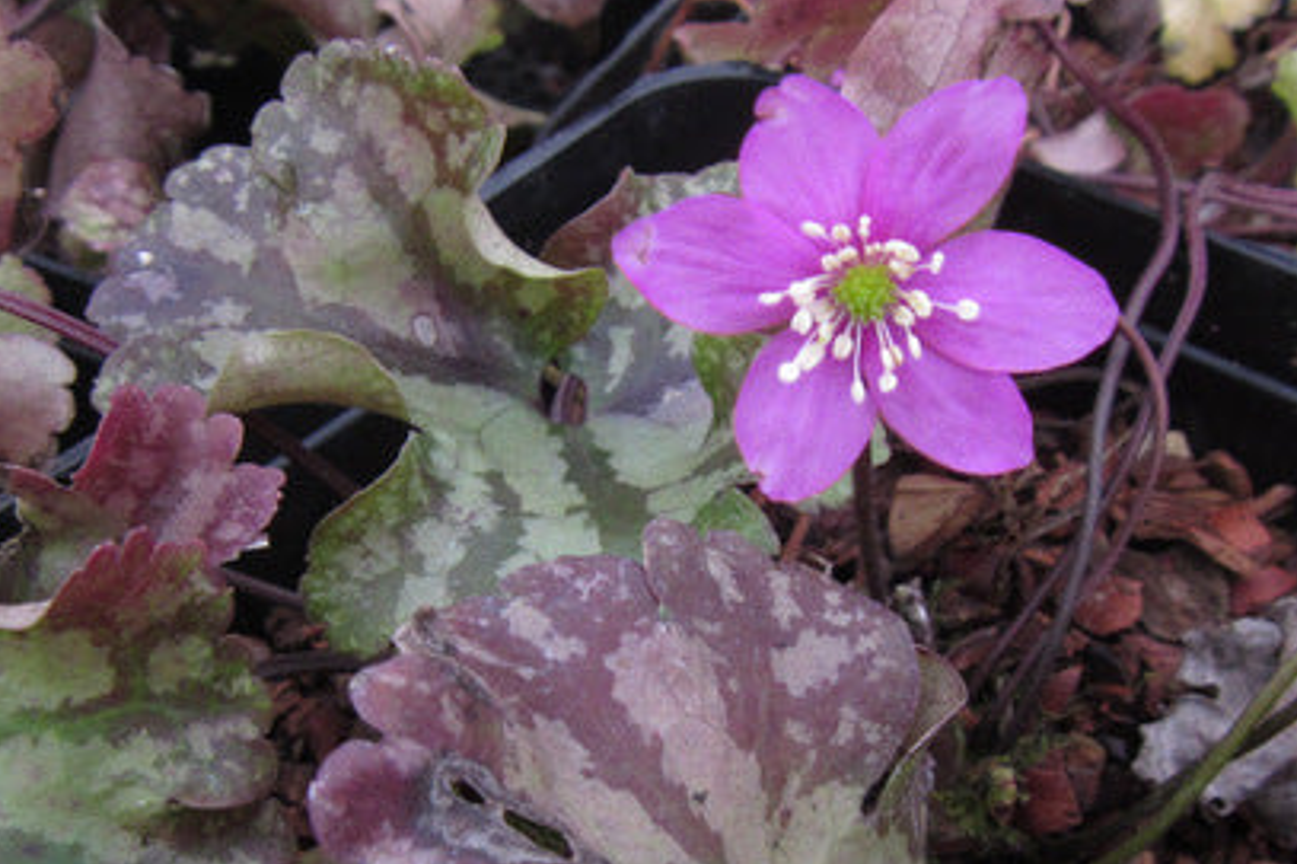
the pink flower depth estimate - 10.4 centimeters.
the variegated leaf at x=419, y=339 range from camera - 11.9 centimeters.
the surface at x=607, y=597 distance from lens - 9.8 centimeters.
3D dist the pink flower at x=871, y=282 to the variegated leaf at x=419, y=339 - 2.9 centimeters.
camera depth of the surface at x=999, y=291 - 10.3 centimeters.
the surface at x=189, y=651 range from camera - 10.4 centimeters.
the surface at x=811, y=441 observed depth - 10.3 centimeters.
